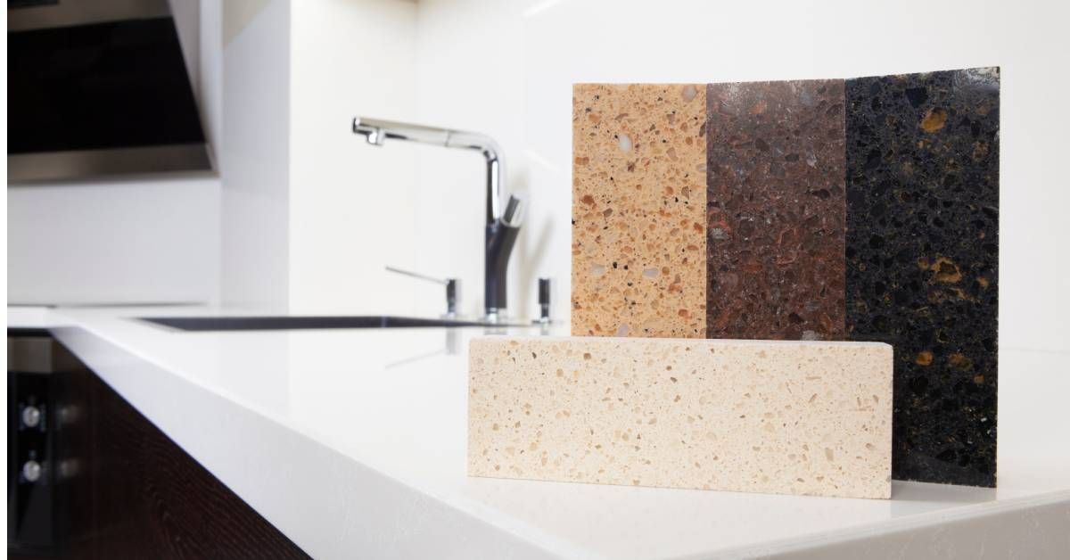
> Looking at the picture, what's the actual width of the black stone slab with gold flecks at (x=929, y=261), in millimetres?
roughly 89 mm
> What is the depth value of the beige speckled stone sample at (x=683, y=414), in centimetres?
roughly 78.1 cm
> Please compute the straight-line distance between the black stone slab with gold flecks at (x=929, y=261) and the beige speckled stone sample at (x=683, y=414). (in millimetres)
roughly 175 mm
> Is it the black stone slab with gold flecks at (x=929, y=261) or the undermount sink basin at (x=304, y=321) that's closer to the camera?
the black stone slab with gold flecks
